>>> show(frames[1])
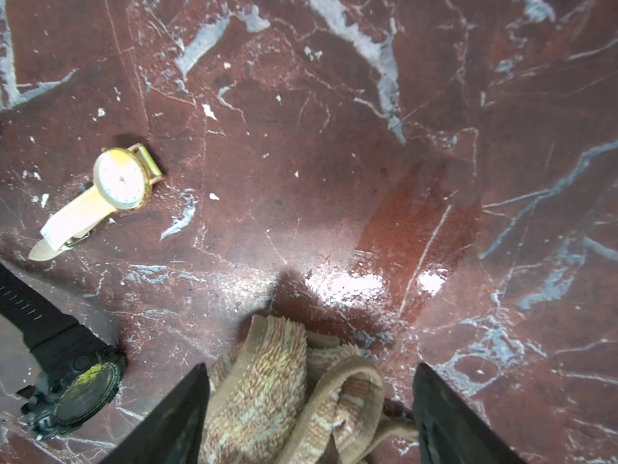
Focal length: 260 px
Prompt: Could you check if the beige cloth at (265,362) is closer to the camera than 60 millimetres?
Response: No

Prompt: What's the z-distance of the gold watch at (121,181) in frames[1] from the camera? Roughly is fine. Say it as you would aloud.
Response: One hundred thirty-nine millimetres

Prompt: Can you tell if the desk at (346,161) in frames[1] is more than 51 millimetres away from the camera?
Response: Yes

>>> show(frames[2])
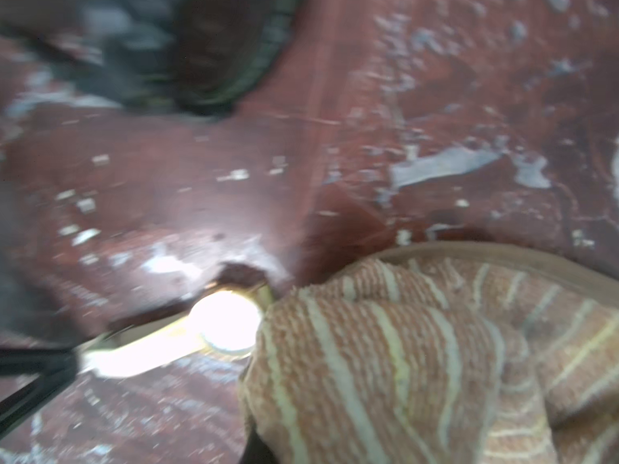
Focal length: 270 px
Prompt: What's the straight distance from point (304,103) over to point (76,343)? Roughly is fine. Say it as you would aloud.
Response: One hundred sixty-one millimetres

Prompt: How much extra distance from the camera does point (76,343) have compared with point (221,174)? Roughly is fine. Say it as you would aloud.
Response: Thirty-five millimetres

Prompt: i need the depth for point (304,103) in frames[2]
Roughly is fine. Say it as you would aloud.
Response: Ninety-one millimetres

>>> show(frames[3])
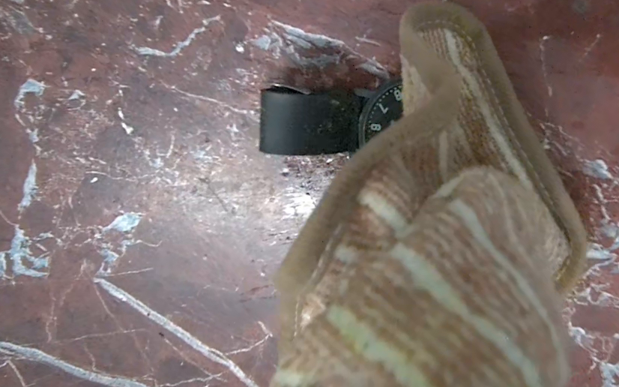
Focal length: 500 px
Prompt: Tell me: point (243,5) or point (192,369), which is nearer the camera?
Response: Point (243,5)

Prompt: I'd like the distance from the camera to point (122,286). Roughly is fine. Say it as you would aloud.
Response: Two hundred fifty-five millimetres

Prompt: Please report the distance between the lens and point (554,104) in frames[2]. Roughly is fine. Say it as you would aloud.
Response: Eighty-seven millimetres

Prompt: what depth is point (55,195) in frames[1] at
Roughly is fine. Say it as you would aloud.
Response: One hundred sixty-eight millimetres

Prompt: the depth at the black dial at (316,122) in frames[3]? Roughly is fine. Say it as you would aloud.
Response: One hundred seventy-eight millimetres

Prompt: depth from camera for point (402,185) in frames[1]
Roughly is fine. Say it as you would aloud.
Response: One hundred twenty-one millimetres

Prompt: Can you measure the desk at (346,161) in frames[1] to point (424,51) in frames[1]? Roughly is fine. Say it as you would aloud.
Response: Fifty millimetres

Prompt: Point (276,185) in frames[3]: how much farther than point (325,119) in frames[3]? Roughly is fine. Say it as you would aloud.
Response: Thirty-eight millimetres

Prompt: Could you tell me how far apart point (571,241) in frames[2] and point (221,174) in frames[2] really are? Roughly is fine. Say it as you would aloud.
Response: One hundred twenty-four millimetres

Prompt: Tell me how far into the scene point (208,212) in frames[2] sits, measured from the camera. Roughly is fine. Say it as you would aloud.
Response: One hundred six millimetres

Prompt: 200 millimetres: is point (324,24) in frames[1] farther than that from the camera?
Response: No

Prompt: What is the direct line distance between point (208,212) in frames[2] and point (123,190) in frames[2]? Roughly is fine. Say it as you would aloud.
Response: Thirty-seven millimetres

